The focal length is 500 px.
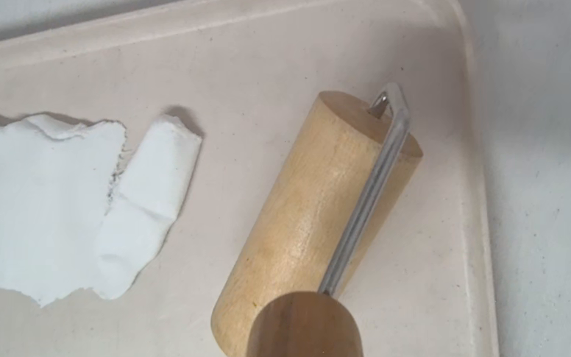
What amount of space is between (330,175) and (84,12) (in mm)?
151

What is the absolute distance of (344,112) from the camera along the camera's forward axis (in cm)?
15.7

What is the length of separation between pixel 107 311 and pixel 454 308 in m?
0.16

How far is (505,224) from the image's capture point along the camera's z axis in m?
0.20

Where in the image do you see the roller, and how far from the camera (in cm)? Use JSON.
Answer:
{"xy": [313, 218], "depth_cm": 15.6}

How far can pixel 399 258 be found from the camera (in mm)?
207

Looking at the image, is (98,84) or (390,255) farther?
(98,84)

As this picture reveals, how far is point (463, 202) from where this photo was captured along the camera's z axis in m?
0.20

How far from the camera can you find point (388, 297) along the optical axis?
0.688 ft

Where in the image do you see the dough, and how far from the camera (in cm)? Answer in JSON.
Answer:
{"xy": [38, 210], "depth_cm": 24.6}

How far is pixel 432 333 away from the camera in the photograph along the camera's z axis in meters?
0.21

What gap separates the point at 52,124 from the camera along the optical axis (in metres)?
0.24

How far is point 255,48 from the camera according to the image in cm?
21.0

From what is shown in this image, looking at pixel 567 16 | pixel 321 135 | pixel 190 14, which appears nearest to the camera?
pixel 321 135

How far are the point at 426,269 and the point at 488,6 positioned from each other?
0.10m

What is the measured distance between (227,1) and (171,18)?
27mm

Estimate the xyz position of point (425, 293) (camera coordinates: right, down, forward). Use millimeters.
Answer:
(57, 43, 206)

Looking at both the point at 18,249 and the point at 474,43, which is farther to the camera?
the point at 18,249

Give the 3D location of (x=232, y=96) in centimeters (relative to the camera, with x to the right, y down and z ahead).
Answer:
(-2.3, -3.4, 21.5)
